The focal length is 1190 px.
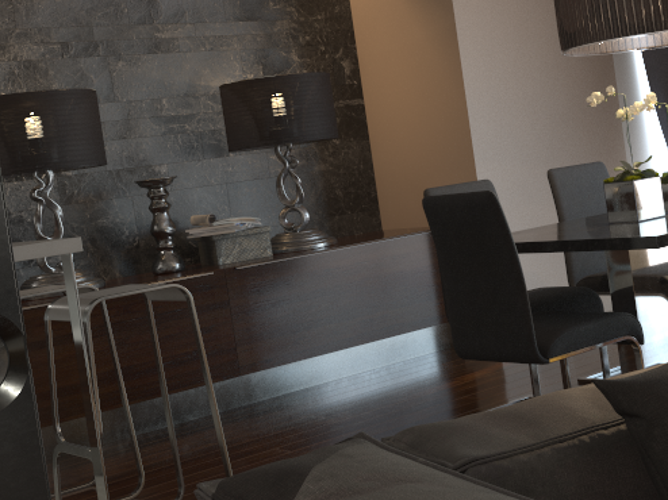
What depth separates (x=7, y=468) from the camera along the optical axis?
1.12 meters

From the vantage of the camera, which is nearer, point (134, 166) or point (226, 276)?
point (226, 276)

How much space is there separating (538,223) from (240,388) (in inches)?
77.5

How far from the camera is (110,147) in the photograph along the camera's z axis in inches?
255

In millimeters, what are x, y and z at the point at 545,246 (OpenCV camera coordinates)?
(702, -9, 3934)

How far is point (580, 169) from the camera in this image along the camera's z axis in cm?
533

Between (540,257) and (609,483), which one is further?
(540,257)

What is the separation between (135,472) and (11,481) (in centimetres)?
400

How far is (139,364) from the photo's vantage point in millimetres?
5771

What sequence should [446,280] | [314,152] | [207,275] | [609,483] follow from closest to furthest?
[609,483] → [446,280] → [207,275] → [314,152]

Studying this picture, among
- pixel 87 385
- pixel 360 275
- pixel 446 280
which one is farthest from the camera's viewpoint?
pixel 360 275

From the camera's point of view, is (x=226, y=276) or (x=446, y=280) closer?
(x=446, y=280)

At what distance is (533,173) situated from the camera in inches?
268

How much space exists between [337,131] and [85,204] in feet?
4.39

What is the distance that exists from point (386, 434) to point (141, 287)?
1.36 meters

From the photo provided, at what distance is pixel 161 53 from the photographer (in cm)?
662

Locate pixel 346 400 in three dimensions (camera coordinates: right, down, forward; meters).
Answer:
(0.07, 0.71, 5.77)

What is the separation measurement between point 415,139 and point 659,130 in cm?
176

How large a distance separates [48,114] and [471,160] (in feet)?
7.25

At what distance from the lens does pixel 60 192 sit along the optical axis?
6324mm

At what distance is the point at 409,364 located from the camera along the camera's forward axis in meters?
6.49

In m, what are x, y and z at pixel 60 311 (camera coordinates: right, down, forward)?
(-0.85, 0.19, 4.01)

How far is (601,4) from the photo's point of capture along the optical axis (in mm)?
4072
